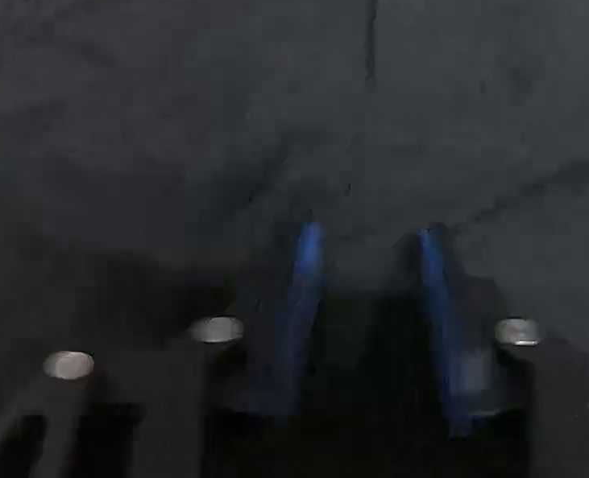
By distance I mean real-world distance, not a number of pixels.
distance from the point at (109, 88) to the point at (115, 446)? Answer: 15.5 cm
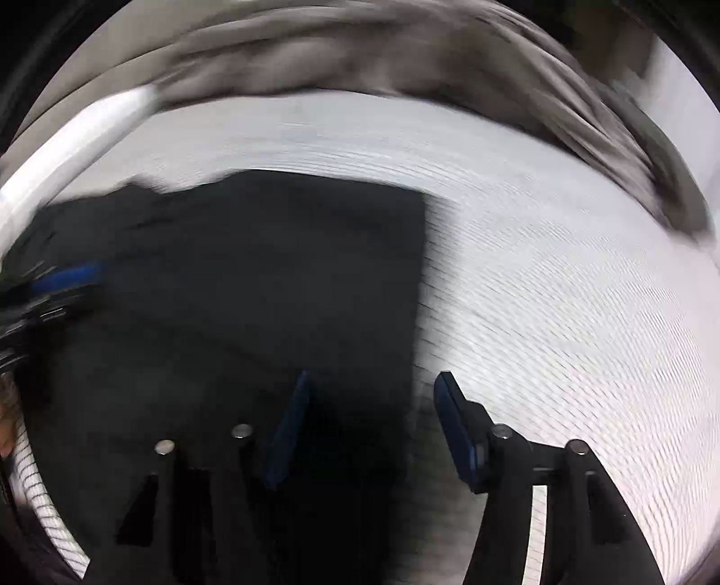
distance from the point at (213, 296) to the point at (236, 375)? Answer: 4.6 cm
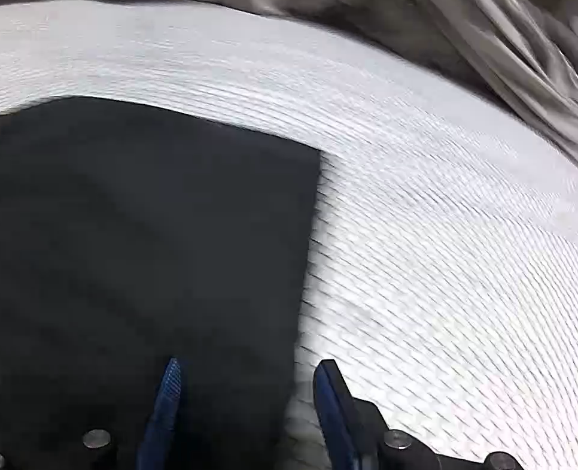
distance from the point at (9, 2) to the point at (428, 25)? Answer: 82.6 cm
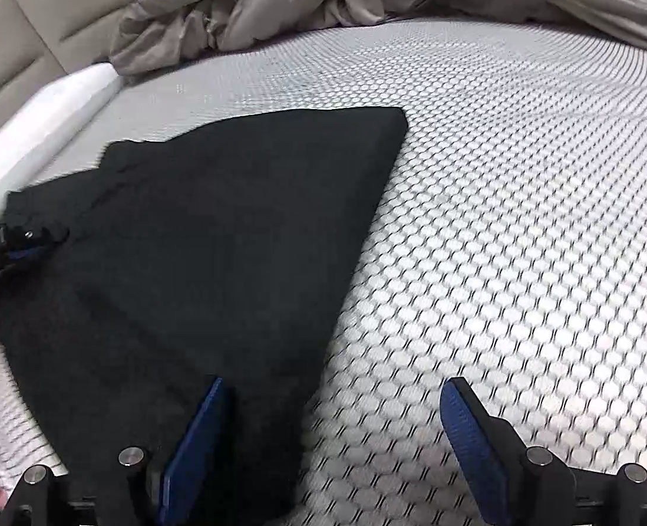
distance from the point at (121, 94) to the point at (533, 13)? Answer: 91.3 cm
